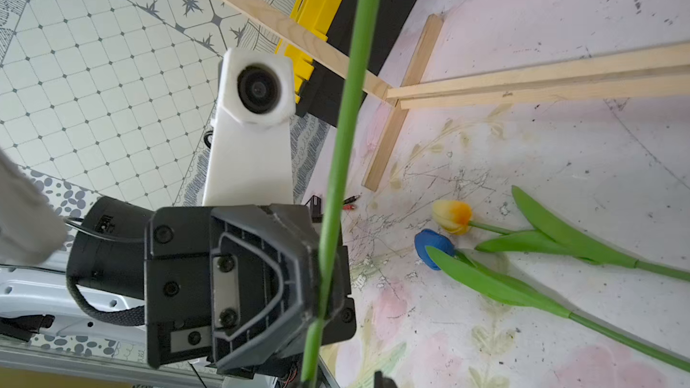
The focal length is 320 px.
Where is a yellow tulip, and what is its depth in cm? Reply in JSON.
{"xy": [452, 216], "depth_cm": 32.5}
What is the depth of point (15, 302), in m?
0.290
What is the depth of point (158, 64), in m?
0.663
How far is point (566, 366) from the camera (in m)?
0.229
